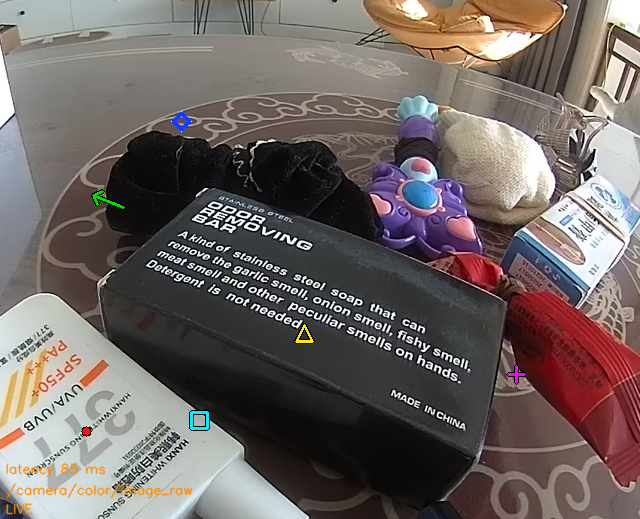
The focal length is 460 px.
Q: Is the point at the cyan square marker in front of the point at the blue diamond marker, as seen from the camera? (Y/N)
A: Y
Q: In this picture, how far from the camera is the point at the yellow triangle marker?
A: 10.5 centimetres
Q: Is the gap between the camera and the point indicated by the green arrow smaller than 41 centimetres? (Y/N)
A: Y
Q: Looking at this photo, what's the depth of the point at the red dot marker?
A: 9.4 centimetres
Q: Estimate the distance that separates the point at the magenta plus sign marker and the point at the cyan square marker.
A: 11.5 centimetres
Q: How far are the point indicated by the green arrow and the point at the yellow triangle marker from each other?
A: 14.4 centimetres
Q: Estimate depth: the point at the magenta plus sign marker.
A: 15.6 centimetres
